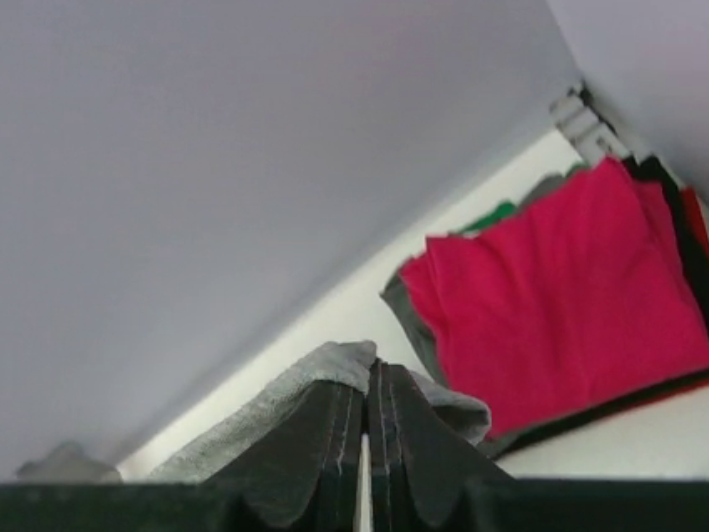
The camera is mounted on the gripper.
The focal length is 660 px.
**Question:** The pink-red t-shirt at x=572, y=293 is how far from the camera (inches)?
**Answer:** 21.9 inches

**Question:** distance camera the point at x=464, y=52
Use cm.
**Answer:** 65.2 centimeters

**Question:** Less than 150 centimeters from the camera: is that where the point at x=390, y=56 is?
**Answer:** yep

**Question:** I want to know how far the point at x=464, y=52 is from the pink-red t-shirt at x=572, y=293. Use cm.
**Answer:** 26.4 centimeters

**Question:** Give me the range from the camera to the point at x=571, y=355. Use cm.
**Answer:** 53.7 centimeters

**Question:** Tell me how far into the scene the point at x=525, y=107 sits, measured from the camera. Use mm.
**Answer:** 745 millimeters

